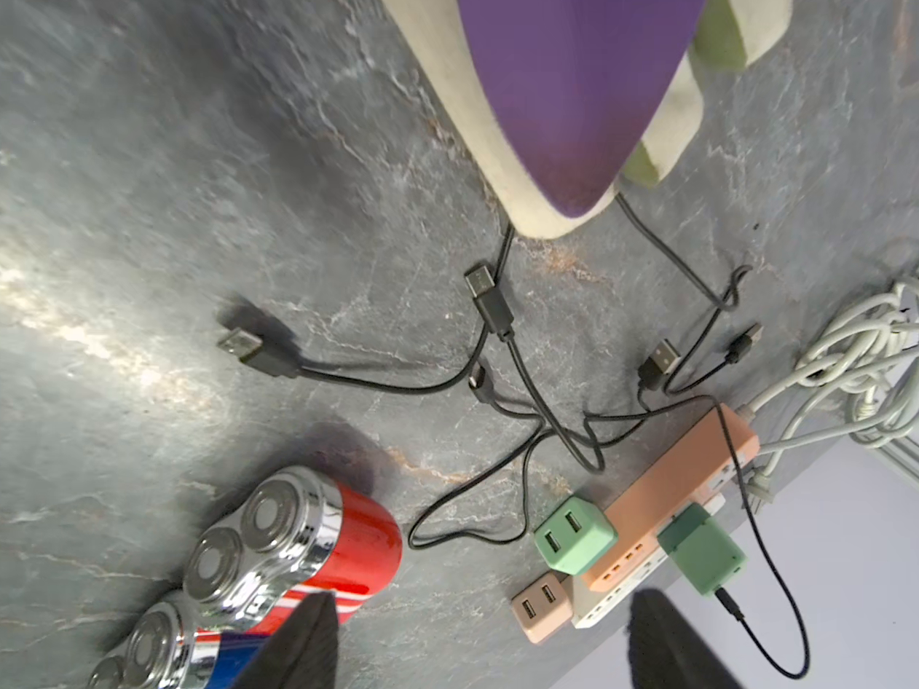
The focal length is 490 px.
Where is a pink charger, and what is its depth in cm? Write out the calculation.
Location: (540, 605)
Edge pixels: (520, 624), (567, 590)
Size in the image = √((567 - 520)² + (624 - 590)²) = 58 px
Real size ≈ 4.3 cm
Depth = focal length × real size / size in the image = 490 × 4.3 / 58 = 36.3 cm
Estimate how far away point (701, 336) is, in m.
0.274
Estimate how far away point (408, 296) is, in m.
0.157
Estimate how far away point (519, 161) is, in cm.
12.2
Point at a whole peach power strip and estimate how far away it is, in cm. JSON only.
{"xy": [668, 492], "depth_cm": 35.3}
